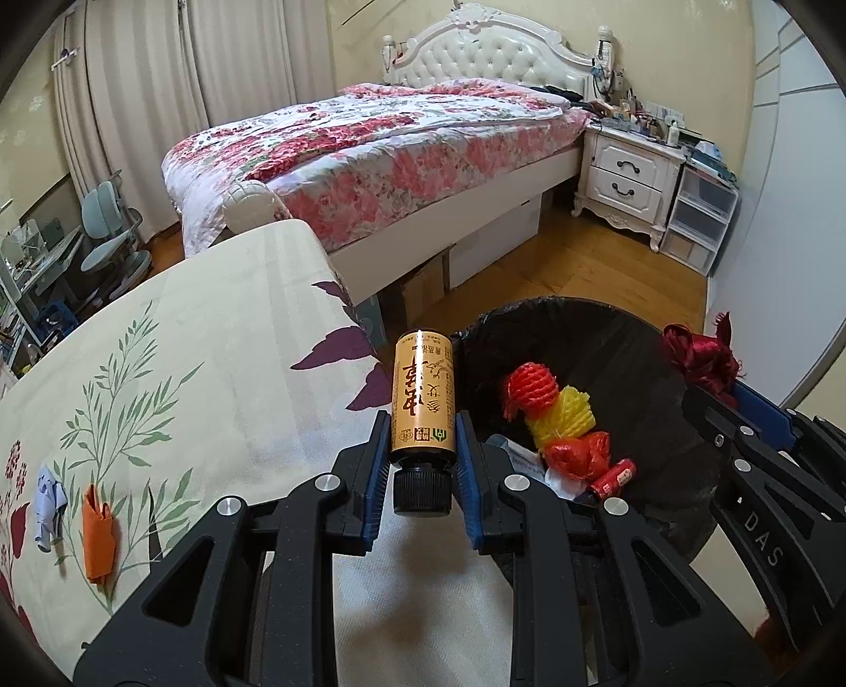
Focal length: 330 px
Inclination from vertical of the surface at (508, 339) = 14°
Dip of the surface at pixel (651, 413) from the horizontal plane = 46°
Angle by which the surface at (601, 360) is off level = 54°
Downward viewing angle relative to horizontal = 47°
